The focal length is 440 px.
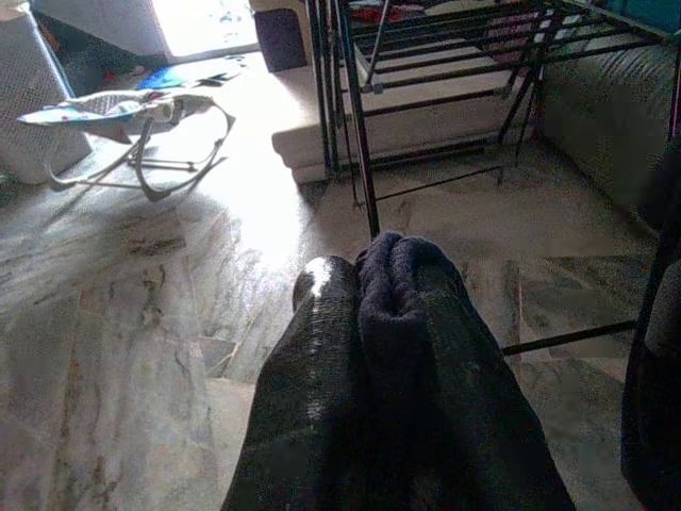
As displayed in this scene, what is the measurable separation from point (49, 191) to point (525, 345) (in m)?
1.531

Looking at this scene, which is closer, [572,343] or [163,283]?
[572,343]

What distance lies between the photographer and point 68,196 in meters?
1.405

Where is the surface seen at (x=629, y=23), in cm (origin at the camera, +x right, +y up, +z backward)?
(47.5, 38.7, -71.7)

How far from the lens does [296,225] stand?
3.891 ft

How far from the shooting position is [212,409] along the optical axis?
0.808m

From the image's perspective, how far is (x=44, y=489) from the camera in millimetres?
731

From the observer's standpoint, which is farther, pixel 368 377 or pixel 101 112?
pixel 101 112

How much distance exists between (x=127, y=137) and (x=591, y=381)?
4.215 feet

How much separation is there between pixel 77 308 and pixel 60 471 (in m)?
0.398

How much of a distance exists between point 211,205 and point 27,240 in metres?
0.540

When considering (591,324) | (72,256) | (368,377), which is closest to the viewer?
(368,377)

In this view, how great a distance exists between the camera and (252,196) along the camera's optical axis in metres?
1.309

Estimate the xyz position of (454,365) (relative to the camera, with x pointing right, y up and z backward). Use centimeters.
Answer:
(1.5, -1.5, -6.0)

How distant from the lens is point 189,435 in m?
0.774

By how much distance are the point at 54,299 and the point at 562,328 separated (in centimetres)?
116.3

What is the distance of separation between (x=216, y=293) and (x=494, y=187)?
79.8cm

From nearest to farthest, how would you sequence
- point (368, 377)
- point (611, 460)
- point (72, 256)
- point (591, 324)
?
point (368, 377), point (611, 460), point (591, 324), point (72, 256)

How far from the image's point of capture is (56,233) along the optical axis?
1.261 meters

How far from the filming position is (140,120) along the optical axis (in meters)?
1.250

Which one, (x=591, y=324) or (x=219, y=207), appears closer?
(x=591, y=324)

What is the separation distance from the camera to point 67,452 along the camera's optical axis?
77.2cm

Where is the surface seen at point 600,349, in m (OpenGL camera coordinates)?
(0.483, -0.178, -0.812)
